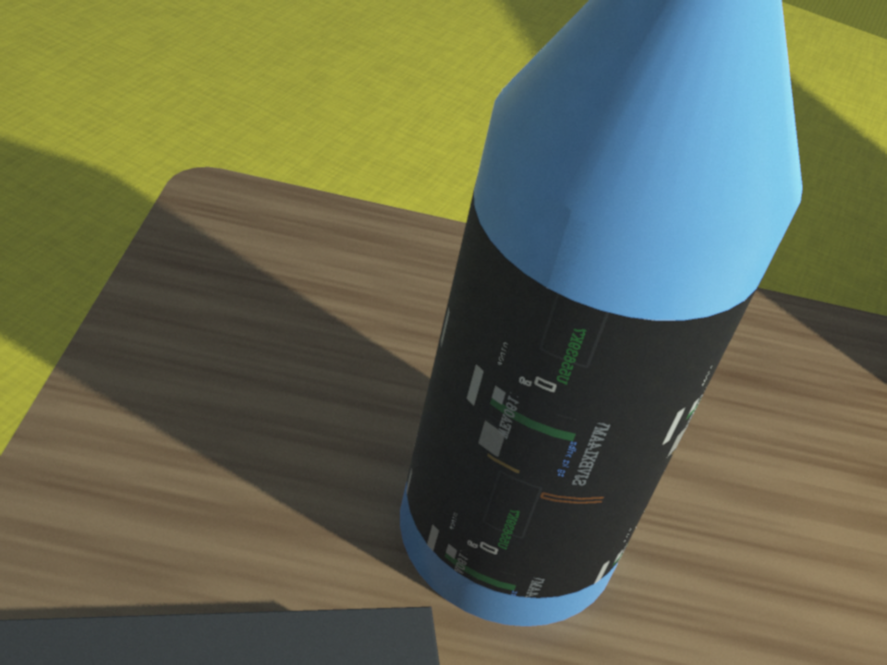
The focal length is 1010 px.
<question>Next: depth of pixel x=534, y=572 minus depth of pixel x=719, y=276.
a: 1.6 inches
b: 2.6 inches</question>
<answer>b</answer>
<question>Which one is deeper in the image, pixel x=244, y=330 or pixel x=795, y=26?
a: pixel x=244, y=330
b: pixel x=795, y=26</question>
<answer>b</answer>
<question>Between pixel x=802, y=356 and pixel x=381, y=652, what's closest to the camera?
a: pixel x=802, y=356
b: pixel x=381, y=652</question>
<answer>b</answer>
